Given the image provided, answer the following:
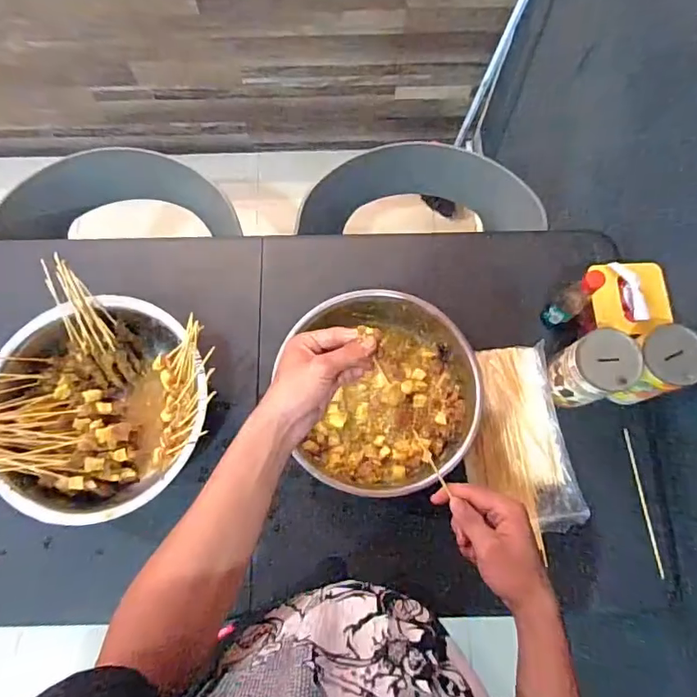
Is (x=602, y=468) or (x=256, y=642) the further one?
(x=602, y=468)

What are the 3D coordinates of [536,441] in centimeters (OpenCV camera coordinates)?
(27.6, 13.7, 73.1)

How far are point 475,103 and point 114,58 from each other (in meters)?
1.037

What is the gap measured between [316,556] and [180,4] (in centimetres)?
133.1

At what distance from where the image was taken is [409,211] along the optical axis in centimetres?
165.2

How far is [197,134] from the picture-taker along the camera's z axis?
1.697 meters

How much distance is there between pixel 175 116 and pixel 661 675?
182.6 cm

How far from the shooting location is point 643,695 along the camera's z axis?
2.244ft

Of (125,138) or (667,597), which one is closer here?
(667,597)

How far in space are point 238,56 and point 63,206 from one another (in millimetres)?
755

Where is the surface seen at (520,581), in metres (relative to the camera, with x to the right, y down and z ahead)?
(0.149, 0.203, 0.433)

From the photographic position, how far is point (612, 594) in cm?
74.0

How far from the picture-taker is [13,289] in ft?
2.967

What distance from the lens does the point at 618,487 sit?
2.484 feet

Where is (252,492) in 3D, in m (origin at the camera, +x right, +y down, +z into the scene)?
(-0.082, 0.122, 0.423)

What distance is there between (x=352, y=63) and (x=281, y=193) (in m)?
0.486

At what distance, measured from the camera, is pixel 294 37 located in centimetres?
136.2

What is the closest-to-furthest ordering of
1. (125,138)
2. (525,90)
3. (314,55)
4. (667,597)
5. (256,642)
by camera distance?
(256,642) < (667,597) < (525,90) < (314,55) < (125,138)

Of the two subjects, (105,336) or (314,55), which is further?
(314,55)

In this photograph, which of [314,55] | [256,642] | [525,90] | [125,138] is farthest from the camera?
[125,138]

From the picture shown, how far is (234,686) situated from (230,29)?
1457 mm

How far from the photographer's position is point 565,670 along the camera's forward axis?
41.1cm

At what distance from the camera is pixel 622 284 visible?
0.705m
